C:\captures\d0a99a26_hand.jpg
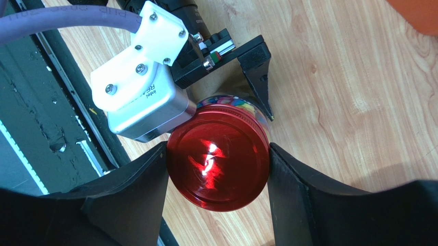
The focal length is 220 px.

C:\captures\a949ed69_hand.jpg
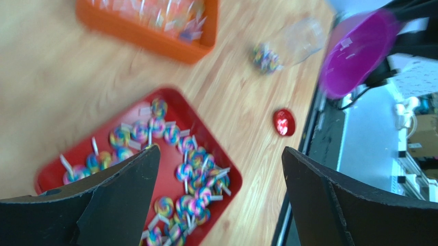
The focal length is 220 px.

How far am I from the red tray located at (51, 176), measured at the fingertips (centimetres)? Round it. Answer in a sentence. I'd put it at 22 cm.
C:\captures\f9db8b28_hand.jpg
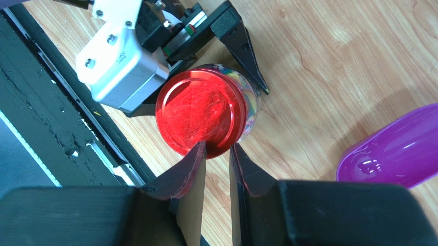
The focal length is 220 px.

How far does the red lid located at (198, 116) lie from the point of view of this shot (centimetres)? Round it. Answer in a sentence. Its depth is about 15 cm.
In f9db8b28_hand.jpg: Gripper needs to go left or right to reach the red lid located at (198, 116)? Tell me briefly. Left for the red lid located at (198, 116).
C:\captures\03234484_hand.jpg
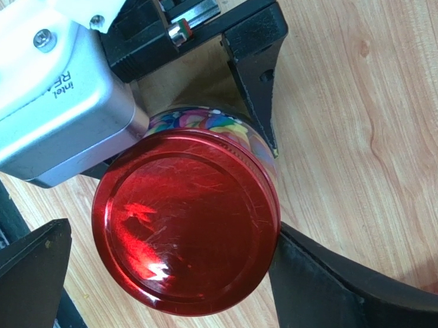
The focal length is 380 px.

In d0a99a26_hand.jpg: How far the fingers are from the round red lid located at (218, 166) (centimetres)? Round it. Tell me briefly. 2 cm from the fingertips.
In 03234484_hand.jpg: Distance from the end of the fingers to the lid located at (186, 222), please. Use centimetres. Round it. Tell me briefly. About 2 cm straight-line.
